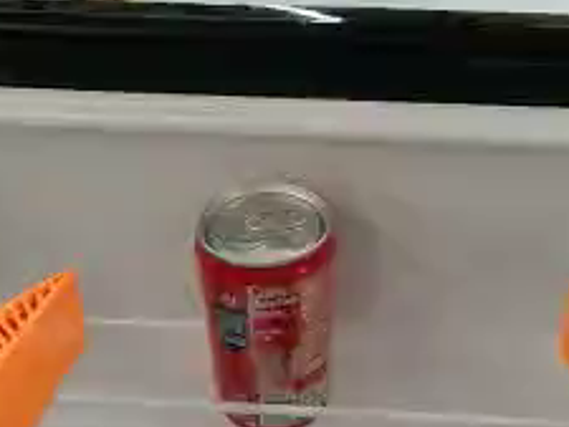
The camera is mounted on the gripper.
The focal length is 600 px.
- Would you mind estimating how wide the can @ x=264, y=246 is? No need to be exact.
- That'd be about 0.05 metres.
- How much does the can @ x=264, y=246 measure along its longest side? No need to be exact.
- Best guess, 0.09 metres.
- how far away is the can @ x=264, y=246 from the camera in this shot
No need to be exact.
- I'd say 0.23 metres.
